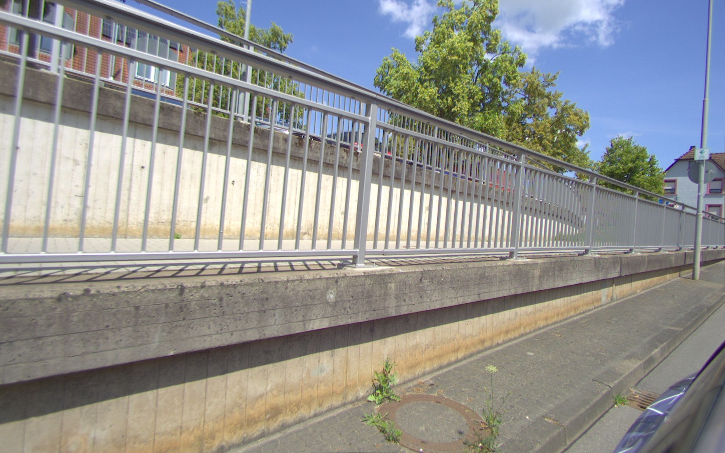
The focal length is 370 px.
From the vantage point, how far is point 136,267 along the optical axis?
2223mm

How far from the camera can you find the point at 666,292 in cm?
747

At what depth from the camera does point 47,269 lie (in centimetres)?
196

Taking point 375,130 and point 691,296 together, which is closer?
point 375,130

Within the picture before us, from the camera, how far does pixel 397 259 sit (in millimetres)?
3552

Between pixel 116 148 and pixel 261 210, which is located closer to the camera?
pixel 116 148

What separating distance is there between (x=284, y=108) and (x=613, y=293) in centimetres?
665

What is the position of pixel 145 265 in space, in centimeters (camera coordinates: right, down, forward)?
(-128, 25, 226)

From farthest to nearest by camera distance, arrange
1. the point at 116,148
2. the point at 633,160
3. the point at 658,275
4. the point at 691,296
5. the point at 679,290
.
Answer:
the point at 633,160, the point at 658,275, the point at 679,290, the point at 691,296, the point at 116,148

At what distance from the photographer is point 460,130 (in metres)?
3.74

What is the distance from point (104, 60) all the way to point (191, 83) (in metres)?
0.40

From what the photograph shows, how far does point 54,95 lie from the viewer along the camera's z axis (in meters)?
4.31

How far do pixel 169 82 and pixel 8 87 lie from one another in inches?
147

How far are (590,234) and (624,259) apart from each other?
1155mm

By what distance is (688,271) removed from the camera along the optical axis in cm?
1064

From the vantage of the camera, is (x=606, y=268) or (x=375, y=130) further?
(x=606, y=268)

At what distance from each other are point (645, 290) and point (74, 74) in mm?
9534

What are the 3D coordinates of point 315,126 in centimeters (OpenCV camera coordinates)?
(-28, -62, 250)

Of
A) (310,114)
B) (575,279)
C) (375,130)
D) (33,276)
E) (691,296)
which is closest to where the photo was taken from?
(33,276)

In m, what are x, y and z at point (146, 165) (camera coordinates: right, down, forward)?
(-2.84, -0.74, 5.05)

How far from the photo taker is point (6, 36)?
1.56 meters

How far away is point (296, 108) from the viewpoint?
96.9 inches

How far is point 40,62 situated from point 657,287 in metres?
10.4
